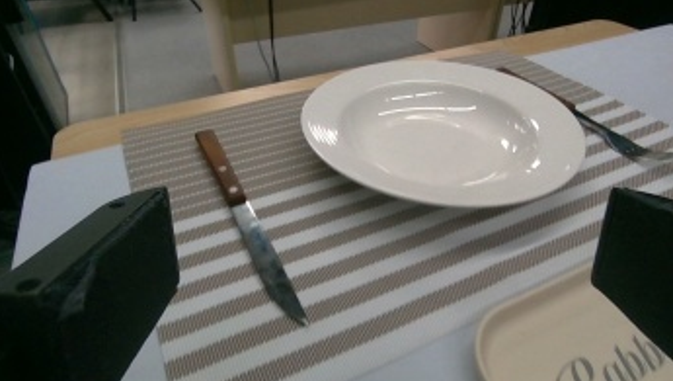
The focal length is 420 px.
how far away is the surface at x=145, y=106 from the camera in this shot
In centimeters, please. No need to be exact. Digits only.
187
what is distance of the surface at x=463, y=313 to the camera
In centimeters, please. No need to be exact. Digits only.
23
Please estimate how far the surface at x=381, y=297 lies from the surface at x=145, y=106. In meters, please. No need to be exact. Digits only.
1.90
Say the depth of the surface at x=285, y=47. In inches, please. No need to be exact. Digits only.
96
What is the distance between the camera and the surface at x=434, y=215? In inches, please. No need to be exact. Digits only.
12
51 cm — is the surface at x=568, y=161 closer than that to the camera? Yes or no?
yes
